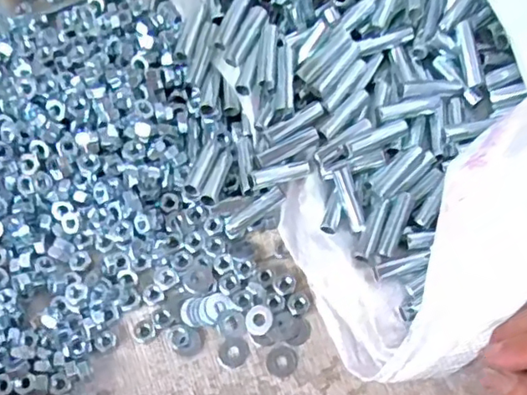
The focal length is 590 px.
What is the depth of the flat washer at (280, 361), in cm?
37.2
